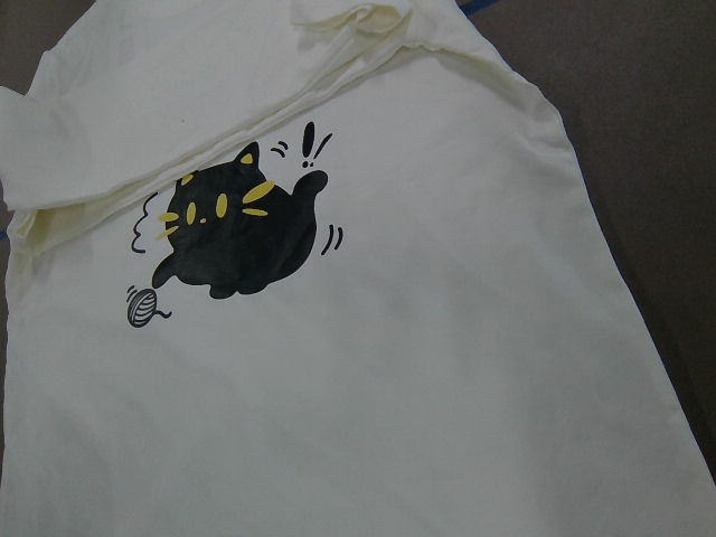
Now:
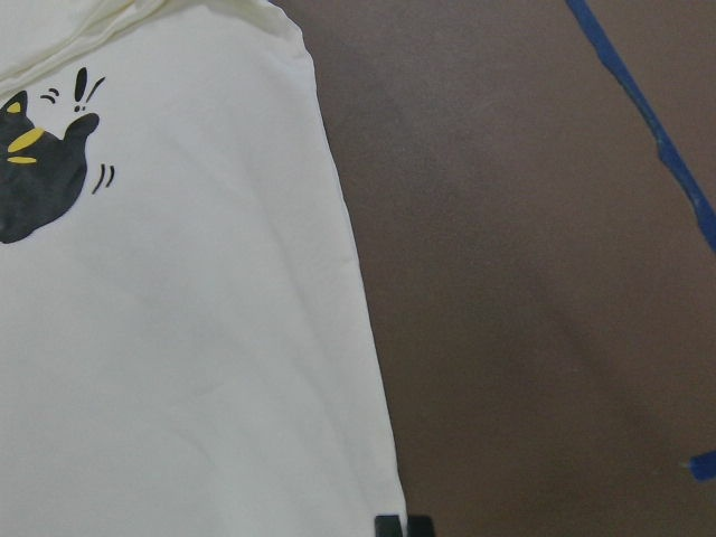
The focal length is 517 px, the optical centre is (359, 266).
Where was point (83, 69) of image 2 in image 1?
[311, 124]
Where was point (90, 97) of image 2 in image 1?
[317, 154]
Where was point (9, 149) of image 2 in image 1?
[243, 200]
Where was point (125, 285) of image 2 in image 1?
[355, 353]
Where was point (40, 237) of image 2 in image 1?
[274, 292]
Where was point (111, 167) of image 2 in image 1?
[339, 228]
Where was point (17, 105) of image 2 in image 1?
[249, 156]
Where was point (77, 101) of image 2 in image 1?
[305, 156]
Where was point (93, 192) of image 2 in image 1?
[322, 253]
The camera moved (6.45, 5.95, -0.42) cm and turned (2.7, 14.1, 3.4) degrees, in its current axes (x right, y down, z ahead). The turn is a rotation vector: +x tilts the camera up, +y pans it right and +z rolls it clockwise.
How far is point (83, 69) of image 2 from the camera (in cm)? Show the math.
Match in image 1: (311, 124)
Lens distortion: small
With the camera's turn undone = (311, 124) rotated by (-2.7, -14.1, -3.4) degrees = (170, 150)
Shift in x = 170 - 83 = 87 px
Pixels from centre = 170 - 359 = -189 px
Depth = (focal length * move right - pixels from centre * move ahead) / shift = (517 * 6.45 - (-189) * (-0.42)) / 87 = (3334.65 - 79.38) / 87 = 3255.27 / 87 = 37.4 cm
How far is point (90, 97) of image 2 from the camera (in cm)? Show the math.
Match in image 1: (317, 154)
Lens distortion: small
With the camera's turn undone = (317, 154) rotated by (-2.7, -14.1, -3.4) degrees = (178, 181)
Shift in x = 178 - 90 = 88 px
Pixels from centre = 178 - 359 = -181 px
Depth = (focal length * move right - pixels from centre * move ahead) / shift = (517 * 6.45 - (-181) * (-0.42)) / 88 = (3334.65 - 76.02) / 88 = 3258.63 / 88 = 37.0 cm
